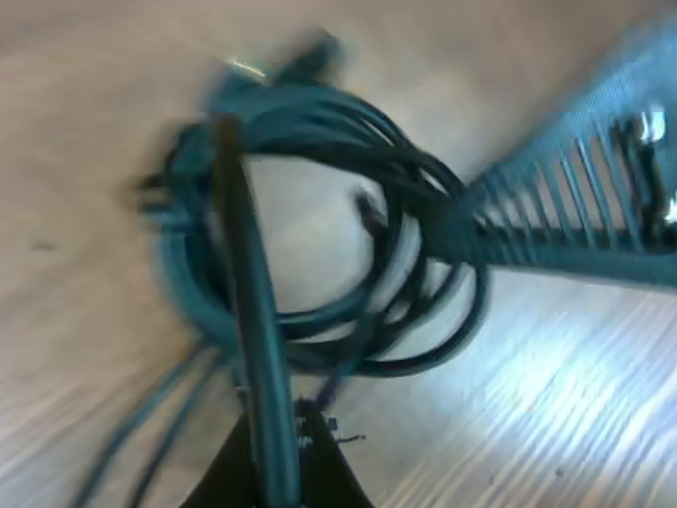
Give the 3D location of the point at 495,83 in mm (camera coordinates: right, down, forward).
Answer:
(106, -116, 353)

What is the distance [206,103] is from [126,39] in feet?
0.159

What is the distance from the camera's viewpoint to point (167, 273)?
0.226m

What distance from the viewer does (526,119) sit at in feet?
1.184

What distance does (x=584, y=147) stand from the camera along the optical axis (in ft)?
0.436

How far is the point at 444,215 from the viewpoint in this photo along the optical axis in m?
0.155

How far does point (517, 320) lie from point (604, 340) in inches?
3.12

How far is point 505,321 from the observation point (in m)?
0.320

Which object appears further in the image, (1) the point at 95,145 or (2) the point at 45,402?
(1) the point at 95,145

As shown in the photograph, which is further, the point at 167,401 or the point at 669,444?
the point at 669,444

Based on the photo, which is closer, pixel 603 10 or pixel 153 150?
pixel 153 150

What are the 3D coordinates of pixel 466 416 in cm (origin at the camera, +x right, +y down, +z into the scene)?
(7.1, 9.2, 29.4)

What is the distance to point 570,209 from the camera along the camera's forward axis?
0.139m

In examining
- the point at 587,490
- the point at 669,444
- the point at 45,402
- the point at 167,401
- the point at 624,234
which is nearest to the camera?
the point at 624,234

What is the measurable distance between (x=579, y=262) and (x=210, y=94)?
0.190m

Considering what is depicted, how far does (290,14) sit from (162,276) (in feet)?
0.545

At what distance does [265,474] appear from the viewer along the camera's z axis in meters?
0.068

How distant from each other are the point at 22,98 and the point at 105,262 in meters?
0.082

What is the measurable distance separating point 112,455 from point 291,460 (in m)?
0.170

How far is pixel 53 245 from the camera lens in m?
0.205

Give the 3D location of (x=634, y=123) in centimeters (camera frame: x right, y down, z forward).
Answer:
(6.9, -3.1, 12.5)

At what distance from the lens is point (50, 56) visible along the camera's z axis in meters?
0.217

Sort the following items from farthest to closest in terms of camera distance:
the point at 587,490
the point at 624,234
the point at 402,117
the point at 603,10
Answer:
the point at 603,10
the point at 587,490
the point at 402,117
the point at 624,234
